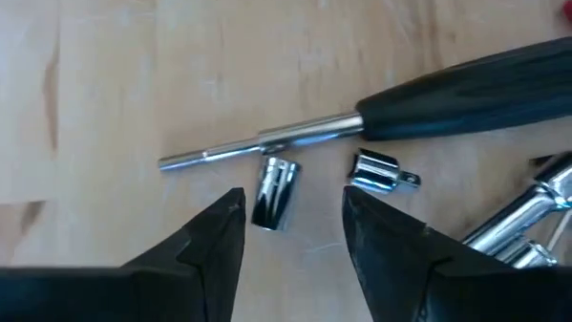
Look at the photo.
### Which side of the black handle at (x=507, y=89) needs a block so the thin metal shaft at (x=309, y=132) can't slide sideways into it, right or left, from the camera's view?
left

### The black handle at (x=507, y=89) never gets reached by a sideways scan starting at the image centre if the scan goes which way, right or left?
left

